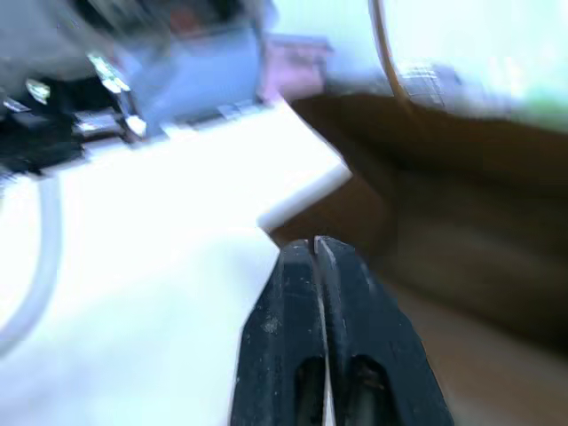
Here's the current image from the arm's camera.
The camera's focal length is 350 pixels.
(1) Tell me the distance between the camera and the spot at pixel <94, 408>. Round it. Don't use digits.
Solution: twenty-one centimetres
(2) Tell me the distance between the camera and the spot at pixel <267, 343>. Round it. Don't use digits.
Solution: six centimetres
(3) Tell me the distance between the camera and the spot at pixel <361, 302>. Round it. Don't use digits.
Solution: seven centimetres
